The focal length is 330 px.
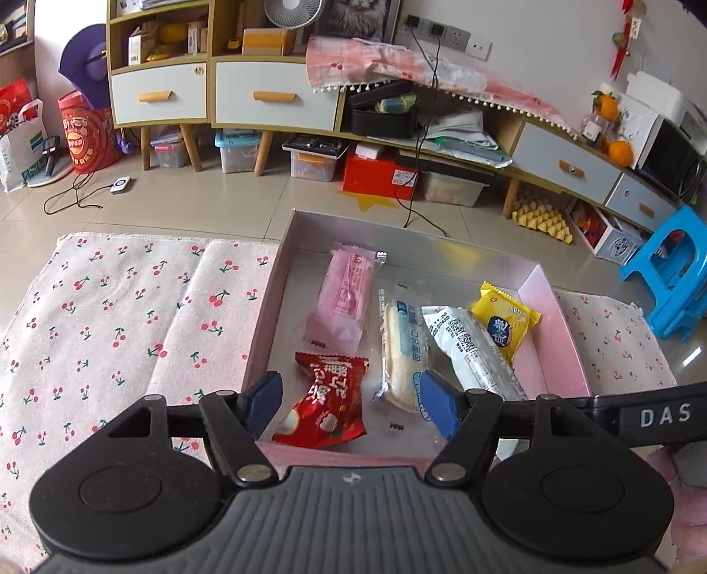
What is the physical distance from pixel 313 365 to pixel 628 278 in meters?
1.447

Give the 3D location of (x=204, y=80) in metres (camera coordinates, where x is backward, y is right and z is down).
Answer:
(-0.703, -0.410, -0.618)

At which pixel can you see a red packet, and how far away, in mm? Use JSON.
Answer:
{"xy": [329, 397], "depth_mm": 177}

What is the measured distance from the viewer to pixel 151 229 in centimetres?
76.3

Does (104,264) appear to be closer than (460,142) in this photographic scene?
Yes

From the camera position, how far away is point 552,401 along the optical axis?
82 mm

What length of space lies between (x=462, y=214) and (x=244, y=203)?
0.686 m

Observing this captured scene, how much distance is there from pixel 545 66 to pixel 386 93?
0.686 metres

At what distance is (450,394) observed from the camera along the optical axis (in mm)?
105

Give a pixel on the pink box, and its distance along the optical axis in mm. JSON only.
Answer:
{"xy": [560, 326], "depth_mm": 248}

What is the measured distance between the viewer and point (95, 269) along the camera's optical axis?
244 millimetres

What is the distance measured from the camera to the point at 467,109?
2.762ft

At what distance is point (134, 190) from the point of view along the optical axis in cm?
85.7

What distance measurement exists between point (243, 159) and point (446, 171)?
0.641 m

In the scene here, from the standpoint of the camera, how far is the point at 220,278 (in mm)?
264

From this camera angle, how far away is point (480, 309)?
26.3cm

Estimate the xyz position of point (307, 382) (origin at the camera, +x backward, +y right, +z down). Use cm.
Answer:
(-21.5, -2.9, 5.5)

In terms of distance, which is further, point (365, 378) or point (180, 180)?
point (180, 180)

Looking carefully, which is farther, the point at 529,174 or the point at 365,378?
the point at 529,174
